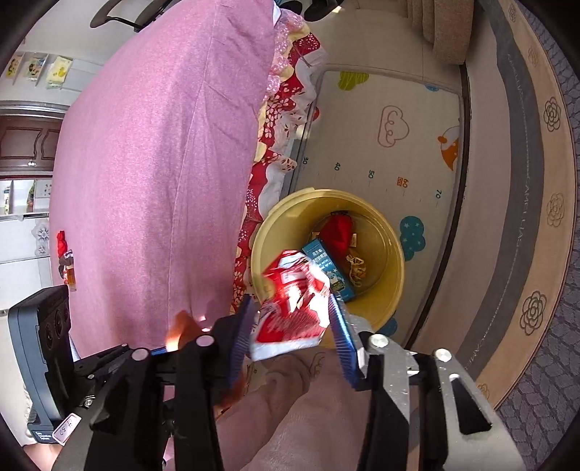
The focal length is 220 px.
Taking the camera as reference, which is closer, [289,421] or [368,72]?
[289,421]

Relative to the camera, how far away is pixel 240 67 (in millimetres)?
264

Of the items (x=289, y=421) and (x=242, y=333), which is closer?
(x=242, y=333)

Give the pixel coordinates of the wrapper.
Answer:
(294, 304)

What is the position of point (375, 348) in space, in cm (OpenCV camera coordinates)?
(3.3, 4.1, 7.5)

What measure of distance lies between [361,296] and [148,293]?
48.6 cm

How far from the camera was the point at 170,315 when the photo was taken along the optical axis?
0.311m

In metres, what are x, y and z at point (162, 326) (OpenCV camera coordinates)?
(-0.204, 0.134, 0.299)

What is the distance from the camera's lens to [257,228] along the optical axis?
0.492 meters

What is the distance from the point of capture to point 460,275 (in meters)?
0.372

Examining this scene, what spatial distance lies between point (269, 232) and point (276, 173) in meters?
0.166

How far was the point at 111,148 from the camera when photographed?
216 millimetres

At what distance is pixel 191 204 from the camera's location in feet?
0.969

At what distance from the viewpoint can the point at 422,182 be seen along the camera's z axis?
519 mm

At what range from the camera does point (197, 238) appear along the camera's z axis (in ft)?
1.064

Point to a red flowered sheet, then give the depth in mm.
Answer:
(275,119), 438 mm

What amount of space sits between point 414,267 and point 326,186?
1.142 feet

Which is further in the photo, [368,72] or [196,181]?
[368,72]

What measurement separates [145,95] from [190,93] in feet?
0.208
